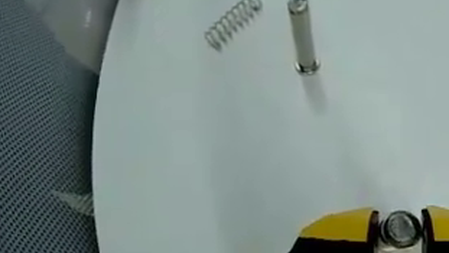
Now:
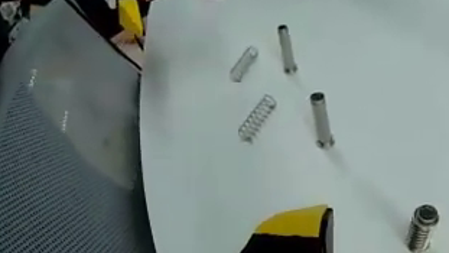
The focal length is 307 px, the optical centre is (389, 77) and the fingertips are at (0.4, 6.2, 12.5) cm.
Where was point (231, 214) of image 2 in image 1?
[172, 139]
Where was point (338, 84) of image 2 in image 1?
out of view
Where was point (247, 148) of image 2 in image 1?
[213, 56]
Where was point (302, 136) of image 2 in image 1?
[281, 52]
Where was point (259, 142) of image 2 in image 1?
[228, 50]
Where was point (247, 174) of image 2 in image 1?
[202, 90]
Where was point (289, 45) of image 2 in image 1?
out of view
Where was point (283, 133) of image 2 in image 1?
[261, 44]
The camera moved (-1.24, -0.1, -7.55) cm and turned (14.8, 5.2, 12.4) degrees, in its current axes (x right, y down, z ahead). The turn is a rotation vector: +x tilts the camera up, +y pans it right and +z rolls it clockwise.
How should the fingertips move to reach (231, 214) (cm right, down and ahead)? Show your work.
Same point in image 1: (172, 139)
Lens distortion: too large to triangulate
Depth: about 20.6 cm
Right of the camera: about -12.8 cm
Down from the camera: about 11.1 cm
From the fingertips = (right, down, depth) - fingertips = (-12.8, 11.1, 20.6) - (0.4, 6.2, 12.5) = (-13.2, 4.9, 8.1) cm
If I closed now, would that point be between the fingertips? no
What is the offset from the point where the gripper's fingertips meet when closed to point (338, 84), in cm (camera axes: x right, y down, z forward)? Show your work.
Same point in image 1: out of view, so can't triangulate
Depth: about 33.5 cm
Right of the camera = (x - centre x) * depth / focal length = (338 - 389) * 33.5 / 307 = -5.6 cm
Down from the camera = (y - centre y) * depth / focal length = (84 - 77) * 33.5 / 307 = 0.8 cm
From the fingertips = (right, down, depth) - fingertips = (-5.6, 0.8, 33.5) - (0.4, 6.2, 12.5) = (-6.0, -5.4, 21.0) cm
If I closed now, would that point be between the fingertips? no
